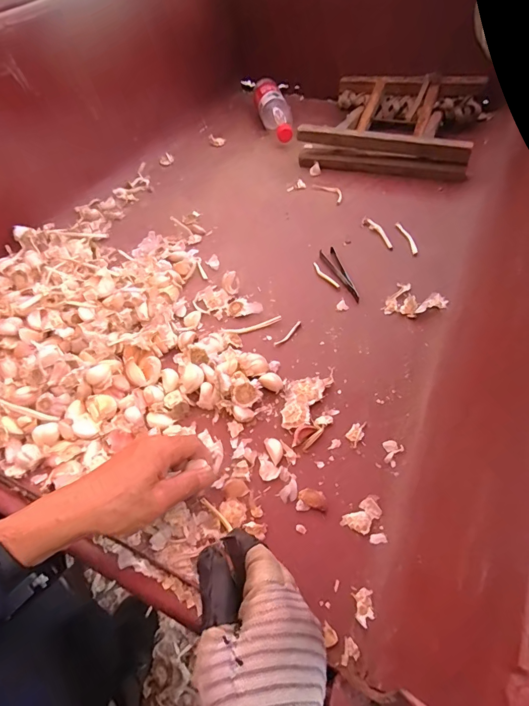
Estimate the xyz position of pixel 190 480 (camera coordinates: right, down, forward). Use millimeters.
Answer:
(-63, 108, 329)

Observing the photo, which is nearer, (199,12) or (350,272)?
(350,272)

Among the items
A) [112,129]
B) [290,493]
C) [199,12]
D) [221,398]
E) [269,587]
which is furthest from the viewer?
[199,12]

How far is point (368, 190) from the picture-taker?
0.69 metres

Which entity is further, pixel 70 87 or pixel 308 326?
pixel 70 87

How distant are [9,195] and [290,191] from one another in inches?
17.78

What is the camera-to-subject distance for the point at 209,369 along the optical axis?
44.5 cm

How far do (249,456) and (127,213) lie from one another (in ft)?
1.75

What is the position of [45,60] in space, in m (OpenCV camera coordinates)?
(-0.314, -0.419, 0.560)

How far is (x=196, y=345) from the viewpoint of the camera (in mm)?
455

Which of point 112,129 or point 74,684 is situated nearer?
point 74,684

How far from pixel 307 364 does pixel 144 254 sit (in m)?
0.33

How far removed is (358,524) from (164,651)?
0.48 meters

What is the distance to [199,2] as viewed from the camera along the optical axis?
800mm

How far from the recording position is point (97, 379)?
447 millimetres

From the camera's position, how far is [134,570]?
1.069 feet

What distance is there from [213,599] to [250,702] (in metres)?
0.06

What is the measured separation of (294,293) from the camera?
1.755 feet

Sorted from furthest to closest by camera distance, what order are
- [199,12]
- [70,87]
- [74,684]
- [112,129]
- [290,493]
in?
[199,12] > [112,129] > [70,87] > [74,684] > [290,493]

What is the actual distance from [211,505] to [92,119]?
66.7cm

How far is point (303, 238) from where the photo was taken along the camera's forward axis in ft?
2.01

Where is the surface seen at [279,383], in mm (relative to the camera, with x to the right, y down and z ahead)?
(17, 34, 437)

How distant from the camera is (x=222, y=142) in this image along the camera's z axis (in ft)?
2.83
